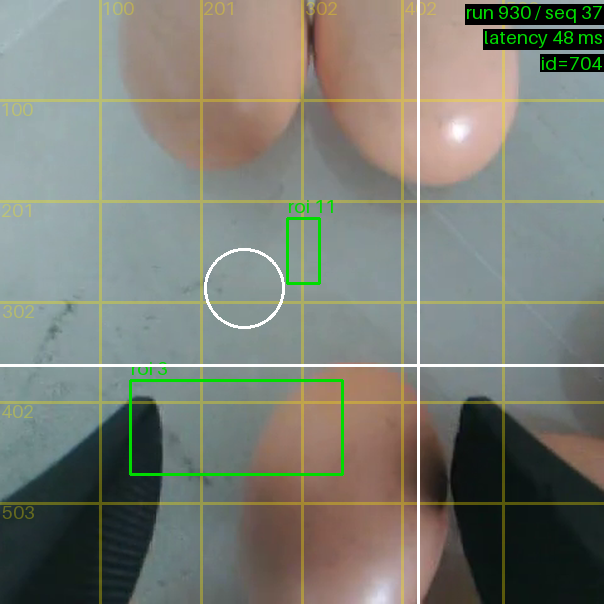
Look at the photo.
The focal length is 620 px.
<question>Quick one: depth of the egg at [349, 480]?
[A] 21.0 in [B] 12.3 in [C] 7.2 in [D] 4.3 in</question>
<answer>D</answer>
